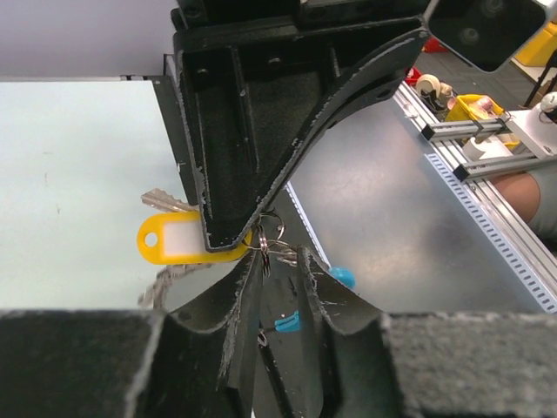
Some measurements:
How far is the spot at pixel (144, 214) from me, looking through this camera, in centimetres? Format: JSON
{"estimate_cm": 46.5}
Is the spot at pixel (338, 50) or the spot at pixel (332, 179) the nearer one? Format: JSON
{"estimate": "spot at pixel (338, 50)"}
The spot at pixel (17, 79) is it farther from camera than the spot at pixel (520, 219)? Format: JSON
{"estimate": false}
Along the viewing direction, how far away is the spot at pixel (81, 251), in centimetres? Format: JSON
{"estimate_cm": 41.3}
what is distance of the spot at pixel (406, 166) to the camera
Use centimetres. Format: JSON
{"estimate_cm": 68.1}
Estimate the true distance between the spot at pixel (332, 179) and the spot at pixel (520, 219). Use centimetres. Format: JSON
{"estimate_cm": 40.3}
